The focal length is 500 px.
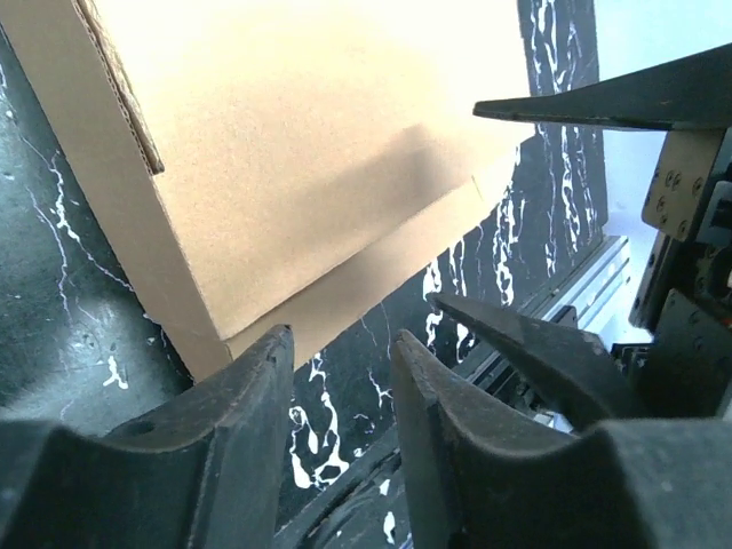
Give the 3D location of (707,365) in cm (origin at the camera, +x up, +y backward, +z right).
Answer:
(-2.7, -14.8, 10.1)

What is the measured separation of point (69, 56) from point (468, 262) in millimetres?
312

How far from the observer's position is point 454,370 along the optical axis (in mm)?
397

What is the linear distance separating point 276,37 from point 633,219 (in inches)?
24.29

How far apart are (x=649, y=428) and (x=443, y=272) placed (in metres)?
0.343

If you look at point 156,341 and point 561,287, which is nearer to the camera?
point 156,341

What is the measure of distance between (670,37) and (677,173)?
468 millimetres

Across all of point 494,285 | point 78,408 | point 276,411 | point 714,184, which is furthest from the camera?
point 494,285

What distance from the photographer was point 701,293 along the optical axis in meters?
0.181

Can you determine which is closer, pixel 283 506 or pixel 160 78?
pixel 160 78

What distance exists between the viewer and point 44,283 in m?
0.181

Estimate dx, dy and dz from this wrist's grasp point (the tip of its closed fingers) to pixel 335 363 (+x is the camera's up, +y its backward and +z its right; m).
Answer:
(-0.034, -0.149, -0.011)

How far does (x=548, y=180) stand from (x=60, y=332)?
1.469 feet

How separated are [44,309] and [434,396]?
0.533ft

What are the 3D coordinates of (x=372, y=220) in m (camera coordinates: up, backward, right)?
(0.024, -0.221, 0.003)

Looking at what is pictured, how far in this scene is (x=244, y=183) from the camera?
0.560ft

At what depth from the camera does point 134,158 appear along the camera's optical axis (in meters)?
0.147

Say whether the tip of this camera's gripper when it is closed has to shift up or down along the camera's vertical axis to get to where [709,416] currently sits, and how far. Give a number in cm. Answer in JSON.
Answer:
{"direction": "down", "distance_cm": 2.1}

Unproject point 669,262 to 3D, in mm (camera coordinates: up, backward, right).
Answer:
(5, -202, 122)

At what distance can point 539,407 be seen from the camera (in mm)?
484

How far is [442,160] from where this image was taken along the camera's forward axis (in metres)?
0.256

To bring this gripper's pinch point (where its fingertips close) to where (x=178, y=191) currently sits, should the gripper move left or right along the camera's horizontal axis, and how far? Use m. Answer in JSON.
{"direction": "left", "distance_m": 0.051}

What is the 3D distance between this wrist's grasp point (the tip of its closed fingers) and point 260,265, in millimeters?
48

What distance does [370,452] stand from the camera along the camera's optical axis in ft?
1.094

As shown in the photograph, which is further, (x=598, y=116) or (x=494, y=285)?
(x=494, y=285)

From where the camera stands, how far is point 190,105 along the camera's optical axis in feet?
0.505

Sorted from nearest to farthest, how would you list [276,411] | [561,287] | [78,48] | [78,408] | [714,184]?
[276,411] → [78,48] → [714,184] → [78,408] → [561,287]
